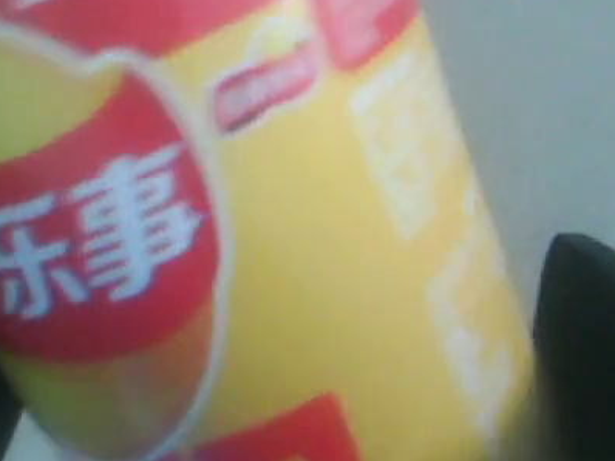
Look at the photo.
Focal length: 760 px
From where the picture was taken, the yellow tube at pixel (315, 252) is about 7.3 centimetres away.
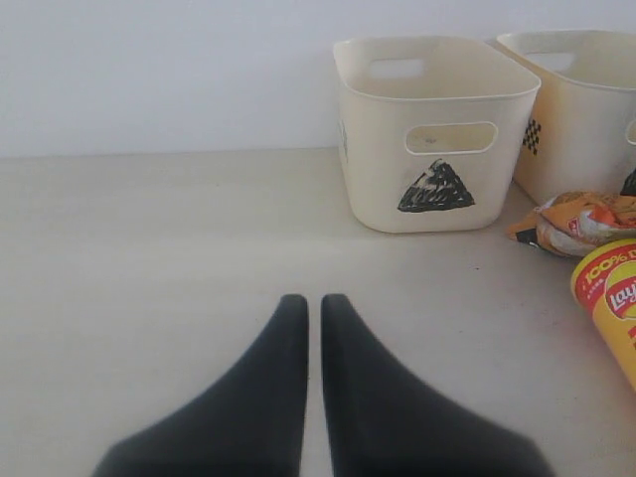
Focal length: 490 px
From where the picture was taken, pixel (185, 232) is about 51.4 centimetres away.
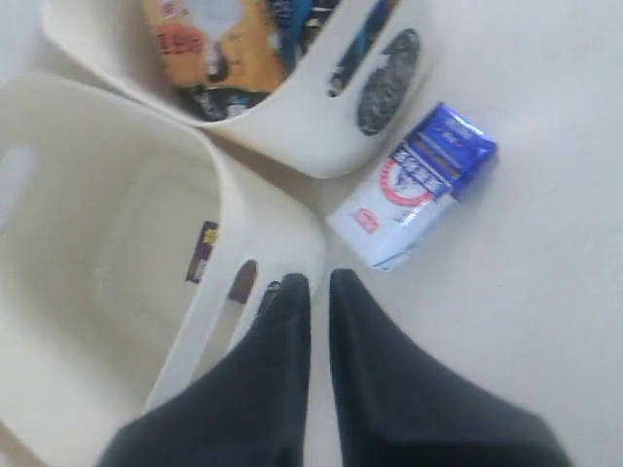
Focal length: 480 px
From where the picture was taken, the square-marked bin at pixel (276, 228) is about 26.8 centimetres away.
